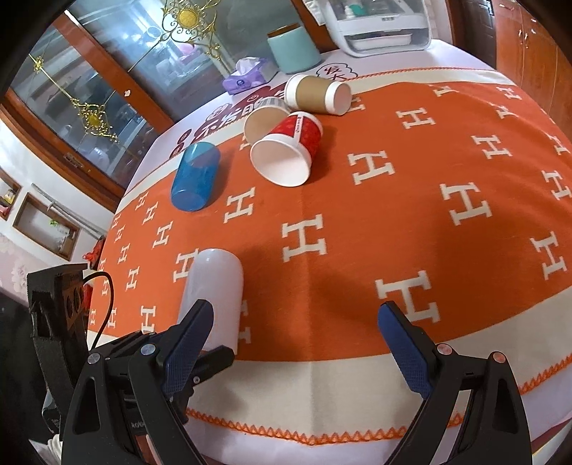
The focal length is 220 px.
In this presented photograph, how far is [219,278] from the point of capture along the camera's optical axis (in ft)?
0.59

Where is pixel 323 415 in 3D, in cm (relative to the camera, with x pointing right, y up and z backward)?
(2.4, -14.7, -14.7)

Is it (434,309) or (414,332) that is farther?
(434,309)

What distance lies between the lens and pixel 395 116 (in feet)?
0.82

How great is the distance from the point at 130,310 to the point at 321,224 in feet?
1.22

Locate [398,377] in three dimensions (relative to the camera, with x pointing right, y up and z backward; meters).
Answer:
(0.083, -0.106, -0.140)

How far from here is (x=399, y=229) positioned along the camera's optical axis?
0.625ft

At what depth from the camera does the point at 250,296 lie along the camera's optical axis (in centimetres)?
22.4

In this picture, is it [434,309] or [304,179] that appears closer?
[434,309]

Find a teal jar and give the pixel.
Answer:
(293, 49)

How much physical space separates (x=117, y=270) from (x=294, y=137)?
1.595ft

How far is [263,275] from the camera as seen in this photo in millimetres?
229

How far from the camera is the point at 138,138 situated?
1.33 metres

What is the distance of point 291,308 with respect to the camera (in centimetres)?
20.2

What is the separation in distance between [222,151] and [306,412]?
0.43 metres

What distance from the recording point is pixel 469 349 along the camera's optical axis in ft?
0.40

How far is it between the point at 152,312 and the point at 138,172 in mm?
616

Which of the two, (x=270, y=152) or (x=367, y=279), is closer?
(x=367, y=279)
